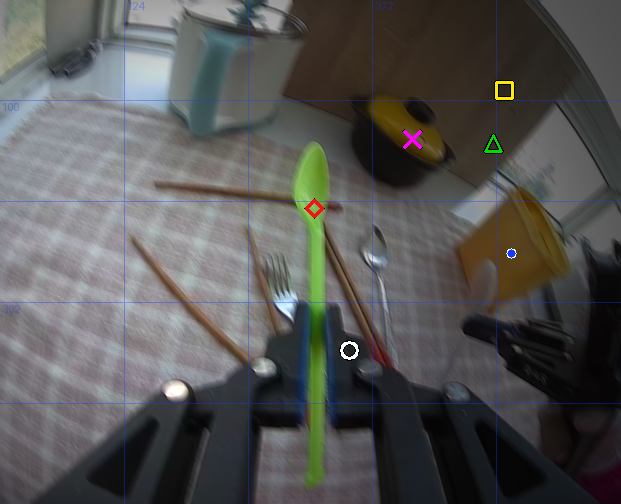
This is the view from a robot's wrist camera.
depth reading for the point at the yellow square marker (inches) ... 15
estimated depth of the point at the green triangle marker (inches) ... 19
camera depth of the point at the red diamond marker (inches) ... 5
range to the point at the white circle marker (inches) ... 3
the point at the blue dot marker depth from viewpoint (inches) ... 12
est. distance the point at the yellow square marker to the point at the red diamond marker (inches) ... 21
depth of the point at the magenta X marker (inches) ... 14
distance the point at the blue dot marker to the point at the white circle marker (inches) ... 13
